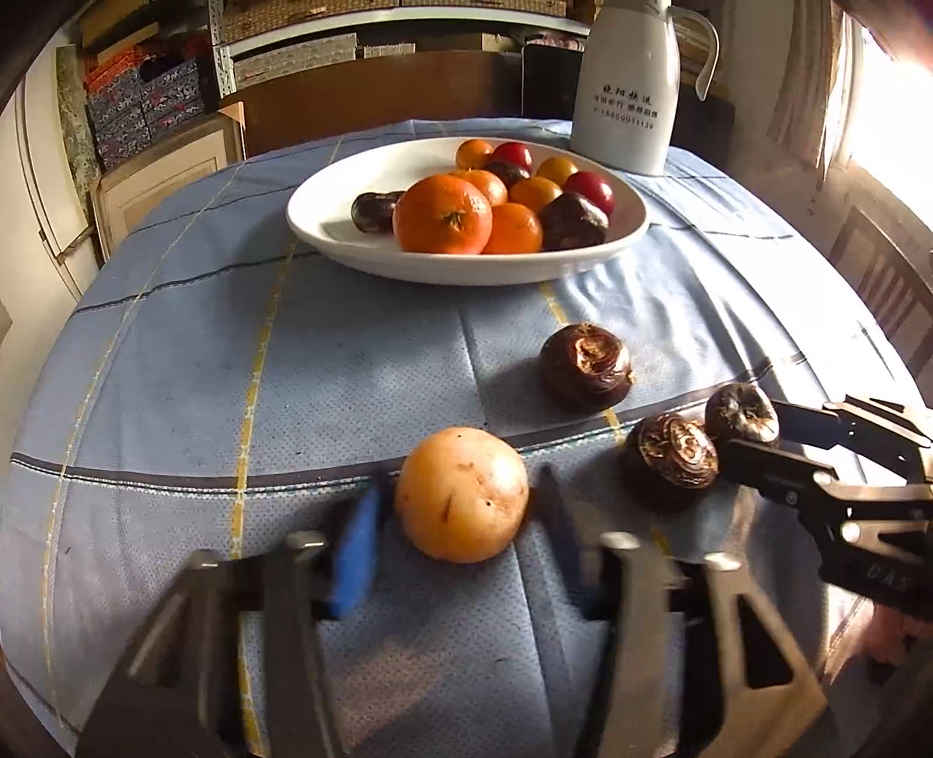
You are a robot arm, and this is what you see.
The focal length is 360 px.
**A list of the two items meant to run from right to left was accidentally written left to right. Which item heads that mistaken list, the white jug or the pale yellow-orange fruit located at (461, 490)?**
the pale yellow-orange fruit

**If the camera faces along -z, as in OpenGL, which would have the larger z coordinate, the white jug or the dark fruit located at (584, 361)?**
the dark fruit

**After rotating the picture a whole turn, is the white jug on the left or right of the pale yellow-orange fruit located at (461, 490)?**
right

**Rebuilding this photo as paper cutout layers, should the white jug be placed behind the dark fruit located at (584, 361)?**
yes

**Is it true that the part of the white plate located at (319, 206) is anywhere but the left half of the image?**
no

